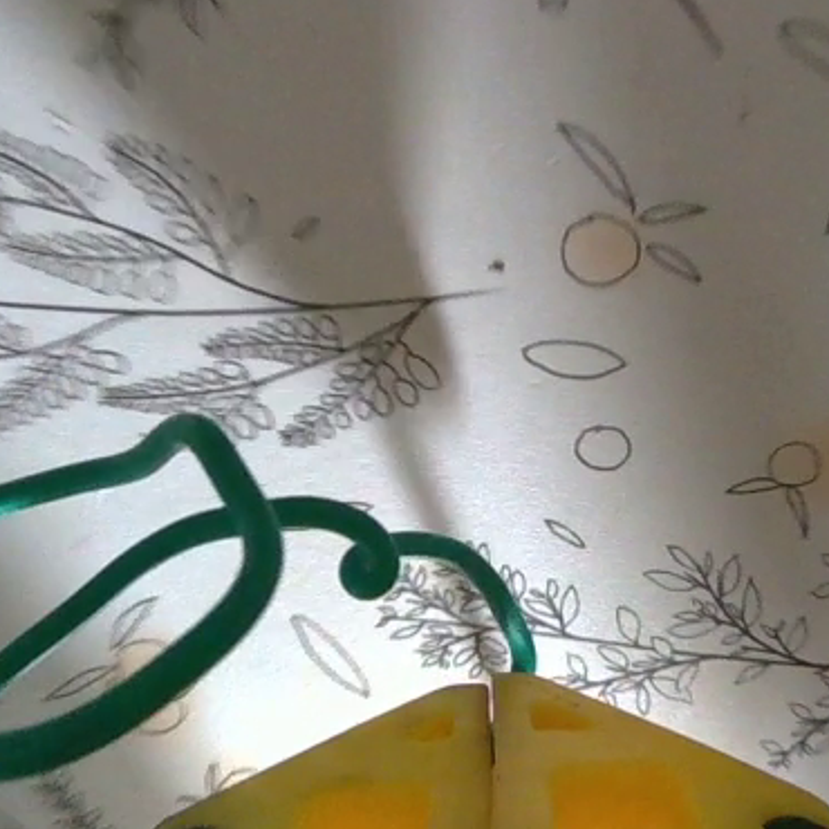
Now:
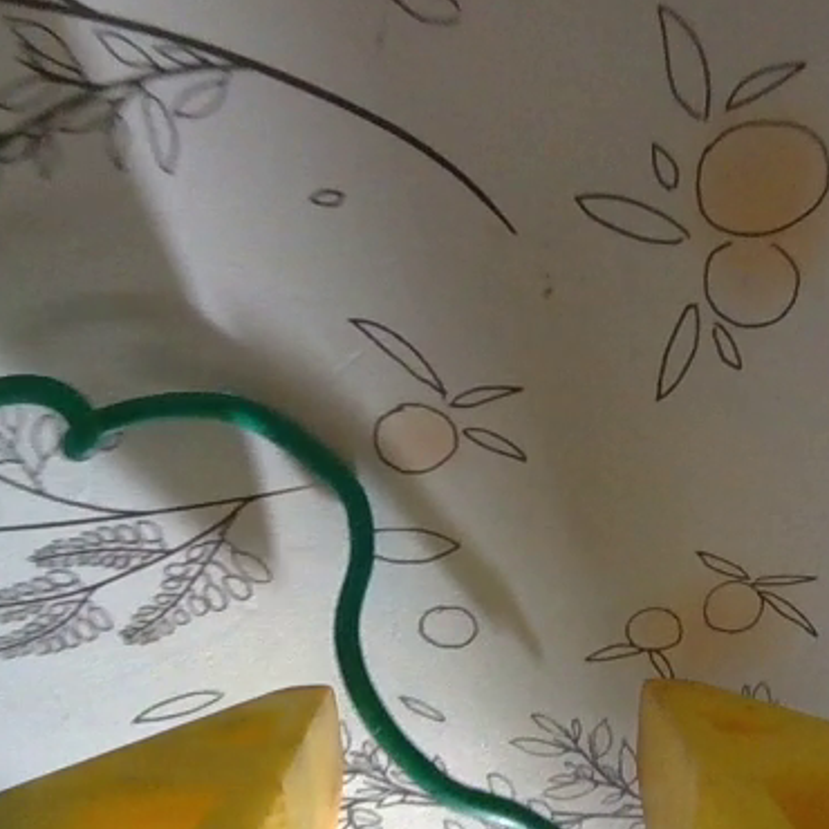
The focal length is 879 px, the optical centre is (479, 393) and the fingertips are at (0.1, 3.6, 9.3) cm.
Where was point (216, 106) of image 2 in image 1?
out of view
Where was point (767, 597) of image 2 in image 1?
out of view
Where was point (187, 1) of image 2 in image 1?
out of view
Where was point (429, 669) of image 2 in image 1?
[578, 492]
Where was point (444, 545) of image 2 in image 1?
[612, 362]
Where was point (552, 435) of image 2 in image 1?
[727, 259]
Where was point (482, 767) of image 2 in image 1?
[613, 599]
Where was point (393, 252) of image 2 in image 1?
[607, 62]
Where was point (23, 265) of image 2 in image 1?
[250, 41]
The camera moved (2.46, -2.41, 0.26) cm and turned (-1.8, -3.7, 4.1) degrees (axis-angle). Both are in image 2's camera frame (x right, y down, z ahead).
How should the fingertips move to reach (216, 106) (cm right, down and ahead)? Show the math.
In image 1: out of view, so can't triangulate
Depth by eye ≈ 8.1 cm
Right of the camera = (x - centre x) · depth / focal length = (216 - 479) · 8.1 / 879 = -2.4 cm
Down from the camera = (y - centre y) · depth / focal length = (106 - 393) · 8.1 / 879 = -2.6 cm
From the fingertips = (right, down, depth) - fingertips = (-2.4, -2.6, 8.1) - (0.1, 3.6, 9.3) = (-2.5, -6.2, -1.2) cm
Between the fingers? no
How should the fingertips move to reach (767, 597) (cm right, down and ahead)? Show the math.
In image 1: out of view, so can't triangulate
Depth by eye ≈ 9.7 cm
Right of the camera = (x - centre x) · depth / focal length = (767 - 479) · 9.7 / 879 = 3.2 cm
Down from the camera = (y - centre y) · depth / focal length = (597 - 393) · 9.7 / 879 = 2.3 cm
From the fingertips = (right, down, depth) - fingertips = (3.2, 2.3, 9.7) - (0.1, 3.6, 9.3) = (3.1, -1.3, 0.4) cm
Between the fingers? maybe
